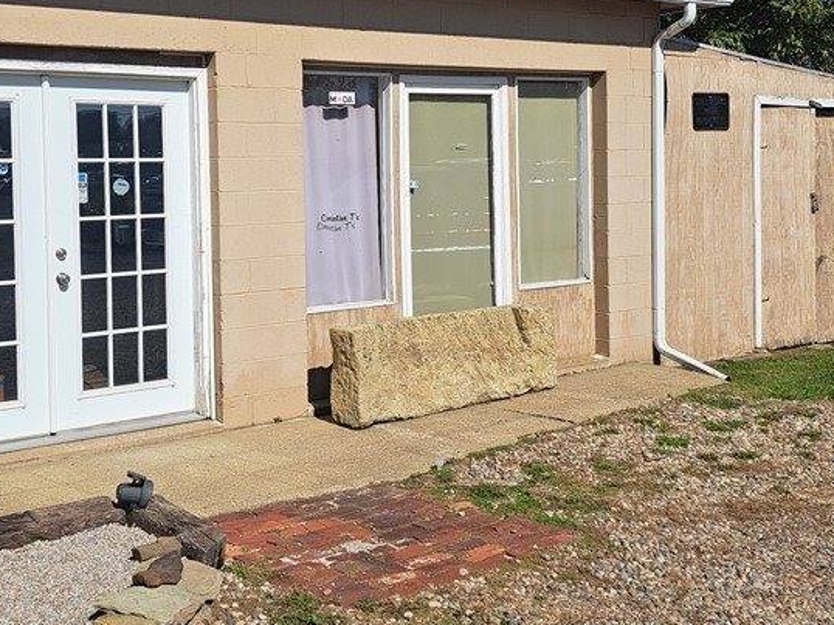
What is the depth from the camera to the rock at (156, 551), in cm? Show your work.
Edges: (131, 555), (179, 540)
Physical span parallel to the image plane ≈ 19.5 cm
Apparent span = √((179 - 131)² + (555 - 540)²) = 50 px
Focal length ≈ 1100 px
Depth = focal length · physical span / apparent span = 1100 · 19.5 / 50 = 429.0 cm
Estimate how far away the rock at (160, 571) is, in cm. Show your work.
Edges: (132, 576), (183, 569)
Physical span parallel to the image plane ≈ 19.0 cm
Apparent span = √((183 - 132)² + (576 - 569)²) = 51 px
Depth = focal length · physical span / apparent span = 1100 · 19.0 / 51 = 409.8 cm
